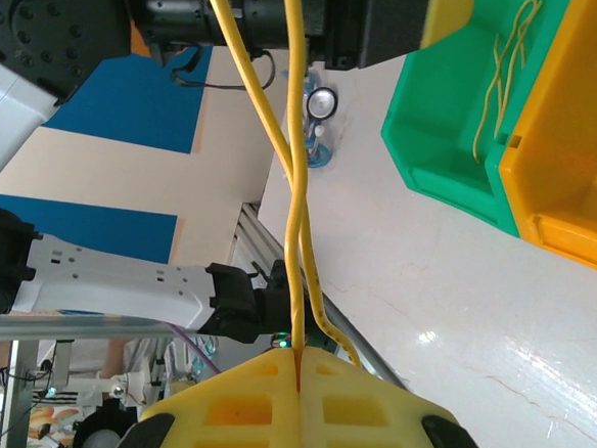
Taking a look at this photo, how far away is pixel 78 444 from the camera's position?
67.2 cm

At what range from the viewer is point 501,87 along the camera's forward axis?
32.3 cm

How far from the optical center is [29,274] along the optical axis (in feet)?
1.153

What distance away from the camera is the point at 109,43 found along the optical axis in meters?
0.227

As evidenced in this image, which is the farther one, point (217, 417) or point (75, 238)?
point (75, 238)

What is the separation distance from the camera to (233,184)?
2.603ft

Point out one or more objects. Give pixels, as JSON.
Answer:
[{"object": "looped yellow cable", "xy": [294, 185]}]

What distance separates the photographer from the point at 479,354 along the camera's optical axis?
31.6 centimetres

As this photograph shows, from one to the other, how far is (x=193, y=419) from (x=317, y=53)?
214mm

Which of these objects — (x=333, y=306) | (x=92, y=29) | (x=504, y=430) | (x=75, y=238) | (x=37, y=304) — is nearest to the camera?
(x=92, y=29)

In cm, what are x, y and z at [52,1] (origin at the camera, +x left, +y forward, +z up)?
(13.0, 20.8, 11.7)

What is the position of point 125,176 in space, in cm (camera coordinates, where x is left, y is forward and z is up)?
(30.6, 70.3, 8.4)

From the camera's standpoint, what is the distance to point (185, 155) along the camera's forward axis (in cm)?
73.0

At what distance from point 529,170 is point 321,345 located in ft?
1.134

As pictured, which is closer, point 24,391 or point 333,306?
point 333,306

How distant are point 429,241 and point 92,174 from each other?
574mm

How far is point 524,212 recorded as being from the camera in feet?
0.783

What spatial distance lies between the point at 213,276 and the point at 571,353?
1.196ft
